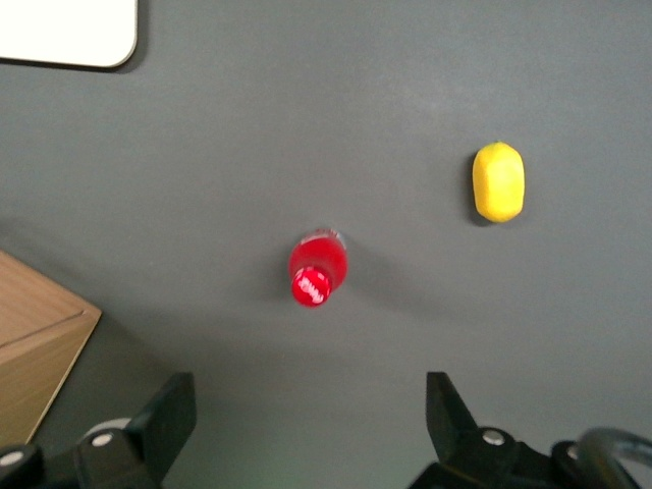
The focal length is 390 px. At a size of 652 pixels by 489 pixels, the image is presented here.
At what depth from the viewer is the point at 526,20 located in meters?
0.414

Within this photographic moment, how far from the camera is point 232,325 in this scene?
0.463 meters

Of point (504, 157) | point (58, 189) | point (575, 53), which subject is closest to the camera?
point (504, 157)

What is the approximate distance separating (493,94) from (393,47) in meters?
0.120

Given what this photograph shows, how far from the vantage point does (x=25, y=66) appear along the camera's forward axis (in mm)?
427

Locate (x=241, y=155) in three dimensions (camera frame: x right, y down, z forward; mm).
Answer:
(-99, -100, 437)

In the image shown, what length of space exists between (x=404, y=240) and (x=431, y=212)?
44 millimetres

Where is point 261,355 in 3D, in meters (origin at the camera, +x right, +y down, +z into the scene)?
(-0.083, 0.131, 0.468)

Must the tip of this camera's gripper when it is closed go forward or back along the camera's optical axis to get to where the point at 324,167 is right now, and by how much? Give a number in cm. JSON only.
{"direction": "forward", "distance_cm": 28.2}

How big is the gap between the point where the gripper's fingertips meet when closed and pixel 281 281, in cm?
30.5

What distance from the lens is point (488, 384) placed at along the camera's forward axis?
1.539 feet

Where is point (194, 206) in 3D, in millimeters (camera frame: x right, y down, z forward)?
(-155, -44, 445)

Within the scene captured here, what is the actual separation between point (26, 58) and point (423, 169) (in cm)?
44.8

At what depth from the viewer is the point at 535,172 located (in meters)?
0.435

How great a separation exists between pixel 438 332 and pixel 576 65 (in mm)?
330

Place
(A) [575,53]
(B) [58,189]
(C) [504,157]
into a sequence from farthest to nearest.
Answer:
(B) [58,189] > (A) [575,53] > (C) [504,157]

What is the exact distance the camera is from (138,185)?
44.3 cm

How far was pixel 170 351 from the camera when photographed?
46.9 cm

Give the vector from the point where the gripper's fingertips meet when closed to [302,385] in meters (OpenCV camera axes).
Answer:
(-0.025, 0.116, 0.317)

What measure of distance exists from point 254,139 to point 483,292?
31.4 centimetres

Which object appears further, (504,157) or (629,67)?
(629,67)

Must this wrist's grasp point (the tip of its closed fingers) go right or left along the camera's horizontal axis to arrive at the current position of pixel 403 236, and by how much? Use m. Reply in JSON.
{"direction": "right", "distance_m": 0.092}

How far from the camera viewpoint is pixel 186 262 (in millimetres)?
454

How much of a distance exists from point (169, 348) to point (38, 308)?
14.1cm

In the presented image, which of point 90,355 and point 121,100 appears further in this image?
point 90,355

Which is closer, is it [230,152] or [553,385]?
[230,152]

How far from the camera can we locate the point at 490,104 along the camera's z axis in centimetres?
42.6
